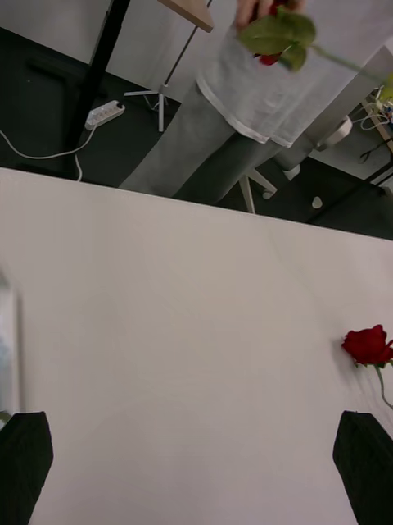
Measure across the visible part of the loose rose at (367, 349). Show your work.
Real size ≈ 6.3 cm
Endpoints: (367, 329), (367, 364)
Size in pixels = 364 − 329 = 35 px
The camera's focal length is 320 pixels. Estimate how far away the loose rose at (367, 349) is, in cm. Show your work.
Distance = focal length × real size ÷ size in pixels = 320 × 6.3 ÷ 35 = 57.6 cm
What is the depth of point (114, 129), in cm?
167.1
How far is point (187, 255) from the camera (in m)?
0.51
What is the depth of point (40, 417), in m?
0.10
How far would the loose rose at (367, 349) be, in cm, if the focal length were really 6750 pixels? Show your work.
Distance = focal length × real size ÷ size in pixels = 6750 × 6.3 ÷ 35 = 1215.0 cm
